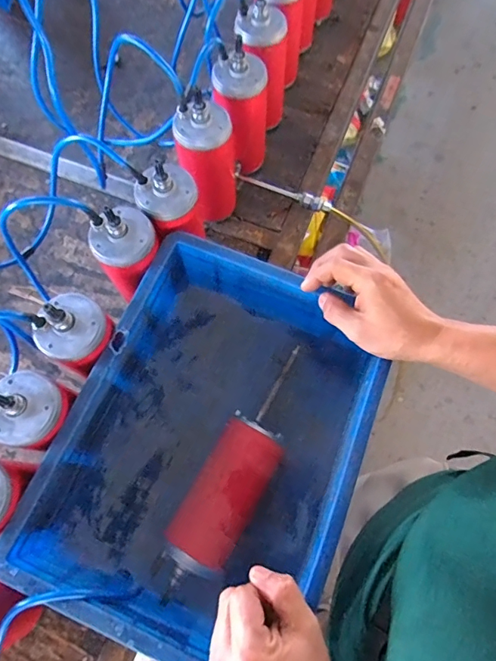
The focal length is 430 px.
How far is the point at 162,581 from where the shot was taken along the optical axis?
1.548 feet

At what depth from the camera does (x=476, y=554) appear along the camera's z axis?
0.292 m

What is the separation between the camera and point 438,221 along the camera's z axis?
1571 mm

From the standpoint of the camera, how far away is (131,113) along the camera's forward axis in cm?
76.7

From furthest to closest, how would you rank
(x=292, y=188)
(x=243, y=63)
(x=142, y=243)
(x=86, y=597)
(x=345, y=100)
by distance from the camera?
(x=345, y=100) → (x=292, y=188) → (x=243, y=63) → (x=142, y=243) → (x=86, y=597)

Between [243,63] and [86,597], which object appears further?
[243,63]

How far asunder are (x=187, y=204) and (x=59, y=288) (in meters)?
0.264

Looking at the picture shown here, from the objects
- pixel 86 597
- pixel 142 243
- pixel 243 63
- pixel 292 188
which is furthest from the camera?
pixel 292 188

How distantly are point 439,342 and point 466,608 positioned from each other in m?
0.222

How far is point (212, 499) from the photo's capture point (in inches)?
19.33

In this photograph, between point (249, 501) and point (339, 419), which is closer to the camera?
point (249, 501)

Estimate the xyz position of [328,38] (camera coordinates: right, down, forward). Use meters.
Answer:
(0.154, -0.557, 0.831)

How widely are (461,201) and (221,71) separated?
1.310 m

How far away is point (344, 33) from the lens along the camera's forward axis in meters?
0.843

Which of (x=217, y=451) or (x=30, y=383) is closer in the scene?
(x=30, y=383)

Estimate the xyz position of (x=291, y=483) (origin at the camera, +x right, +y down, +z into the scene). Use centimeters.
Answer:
(5.4, 18.9, 53.6)

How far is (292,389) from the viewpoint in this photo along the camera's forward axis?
0.581 meters

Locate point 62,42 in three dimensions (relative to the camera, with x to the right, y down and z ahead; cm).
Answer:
(-36.4, -56.3, 85.1)

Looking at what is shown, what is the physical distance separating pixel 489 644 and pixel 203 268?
45.0 centimetres

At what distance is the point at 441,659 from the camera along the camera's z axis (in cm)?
27.5

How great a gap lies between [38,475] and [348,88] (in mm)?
789

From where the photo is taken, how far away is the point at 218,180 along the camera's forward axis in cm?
64.7

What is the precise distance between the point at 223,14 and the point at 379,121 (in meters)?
0.315
